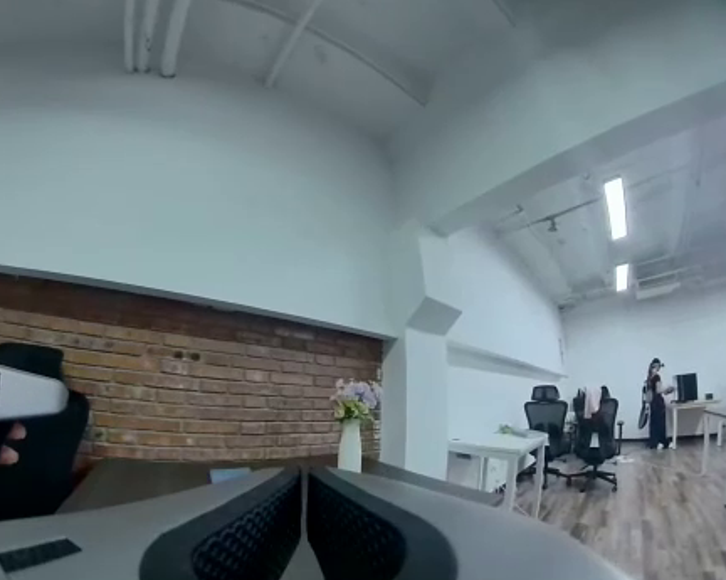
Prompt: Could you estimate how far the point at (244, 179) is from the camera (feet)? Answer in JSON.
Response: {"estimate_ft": 3.8}

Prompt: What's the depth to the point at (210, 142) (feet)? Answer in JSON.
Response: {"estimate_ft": 3.6}

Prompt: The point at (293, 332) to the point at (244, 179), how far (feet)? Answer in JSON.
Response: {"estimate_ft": 2.6}

